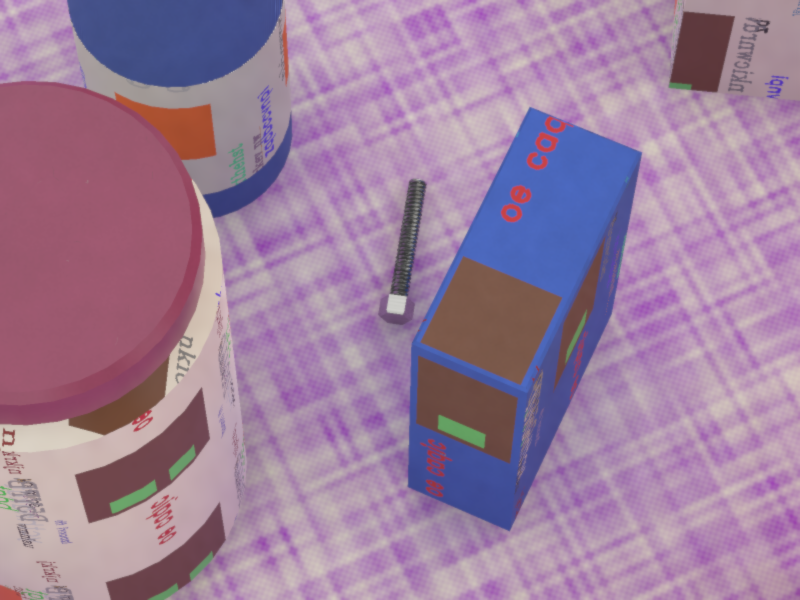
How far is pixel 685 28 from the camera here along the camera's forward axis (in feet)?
2.347

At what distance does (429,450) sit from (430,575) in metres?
0.039

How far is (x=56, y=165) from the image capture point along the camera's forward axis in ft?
1.891

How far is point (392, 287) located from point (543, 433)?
0.214 feet

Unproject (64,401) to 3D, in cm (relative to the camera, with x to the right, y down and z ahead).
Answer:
(-6.8, 2.0, 55.9)

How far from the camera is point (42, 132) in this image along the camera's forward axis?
57.9 centimetres

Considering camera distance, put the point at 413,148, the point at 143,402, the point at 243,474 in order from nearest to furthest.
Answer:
1. the point at 143,402
2. the point at 243,474
3. the point at 413,148

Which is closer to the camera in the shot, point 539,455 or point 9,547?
point 9,547

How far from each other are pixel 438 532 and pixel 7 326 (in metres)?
0.168

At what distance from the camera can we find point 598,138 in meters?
0.635

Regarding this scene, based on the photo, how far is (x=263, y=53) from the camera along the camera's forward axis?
0.670 m

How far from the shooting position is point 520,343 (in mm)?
614

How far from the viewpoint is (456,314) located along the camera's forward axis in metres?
0.616

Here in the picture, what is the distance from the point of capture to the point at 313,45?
0.751 m

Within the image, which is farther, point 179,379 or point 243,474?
point 243,474

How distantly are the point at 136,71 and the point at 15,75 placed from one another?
9.8 cm

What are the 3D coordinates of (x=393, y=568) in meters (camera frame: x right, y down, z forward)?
(-0.002, 0.067, 0.690)
